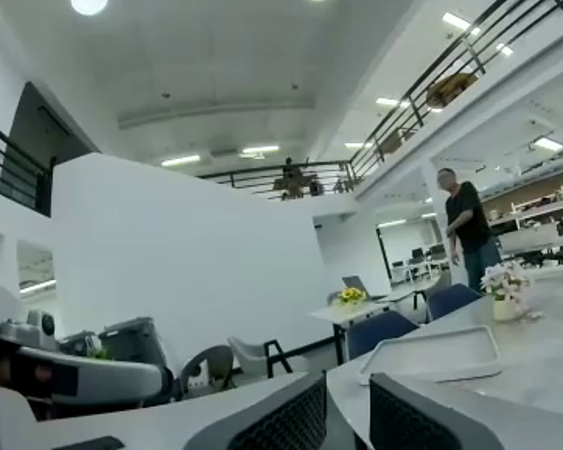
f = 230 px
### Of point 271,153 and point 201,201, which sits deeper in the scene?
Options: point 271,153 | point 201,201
point 271,153

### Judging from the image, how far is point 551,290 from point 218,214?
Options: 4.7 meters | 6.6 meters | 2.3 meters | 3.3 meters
3.3 meters

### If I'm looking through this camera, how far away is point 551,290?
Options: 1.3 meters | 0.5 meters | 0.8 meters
0.5 meters

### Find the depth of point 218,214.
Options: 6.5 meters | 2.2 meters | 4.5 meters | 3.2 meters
3.2 meters

